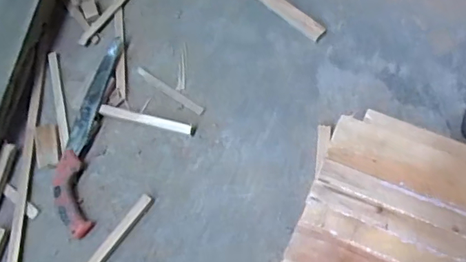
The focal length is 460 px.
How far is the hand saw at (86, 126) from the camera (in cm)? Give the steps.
Opposite edges: (114, 39), (81, 238)
True span ≈ 37.8 cm
Apparent span = √((114 − 81)² + (238 − 39)²) = 202 px
Depth = focal length × true span / apparent span = 460 × 37.8 / 202 = 86.1 cm
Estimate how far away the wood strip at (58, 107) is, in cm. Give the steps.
Opposite edges: (52, 51), (65, 146)
True span ≈ 18.6 cm
Apparent span = √((65 − 52)² + (146 − 51)²) = 96 px
Depth = focal length × true span / apparent span = 460 × 18.6 / 96 = 89.1 cm
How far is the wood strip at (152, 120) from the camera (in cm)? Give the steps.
Opposite edges: (100, 108), (195, 130)
True span ≈ 18.3 cm
Apparent span = √((195 − 100)² + (130 − 108)²) = 98 px
Depth = focal length × true span / apparent span = 460 × 18.3 / 98 = 85.9 cm
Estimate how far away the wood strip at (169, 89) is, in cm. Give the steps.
Opposite edges: (136, 69), (202, 113)
True span ≈ 15.4 cm
Apparent span = √((202 − 136)² + (113 − 69)²) = 79 px
Depth = focal length × true span / apparent span = 460 × 15.4 / 79 = 89.7 cm
